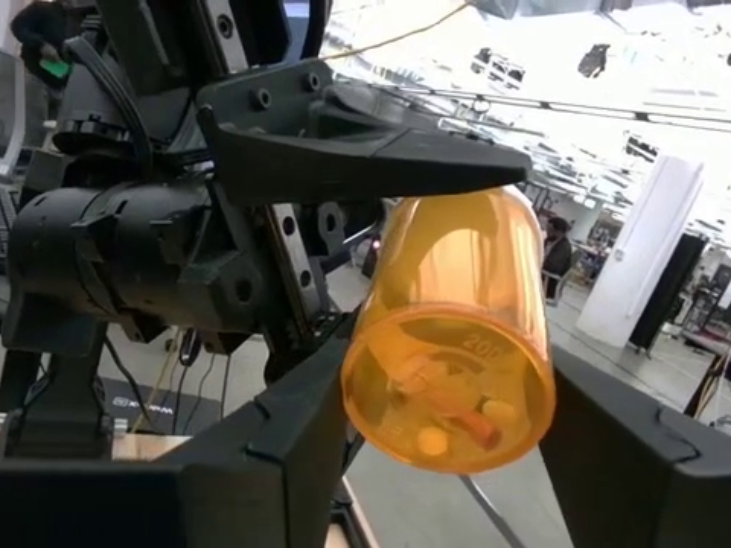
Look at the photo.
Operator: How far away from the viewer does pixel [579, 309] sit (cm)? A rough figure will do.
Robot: Roughly 568 cm from the viewpoint.
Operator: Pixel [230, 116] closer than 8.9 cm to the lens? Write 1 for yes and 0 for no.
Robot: 0
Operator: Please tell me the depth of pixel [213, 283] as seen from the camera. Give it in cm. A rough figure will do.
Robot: It's roughly 16 cm from the lens.
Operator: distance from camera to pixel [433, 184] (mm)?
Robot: Somewhere near 124 mm.
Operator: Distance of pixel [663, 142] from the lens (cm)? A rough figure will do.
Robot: Approximately 481 cm.
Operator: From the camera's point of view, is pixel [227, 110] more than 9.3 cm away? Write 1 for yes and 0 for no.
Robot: 1
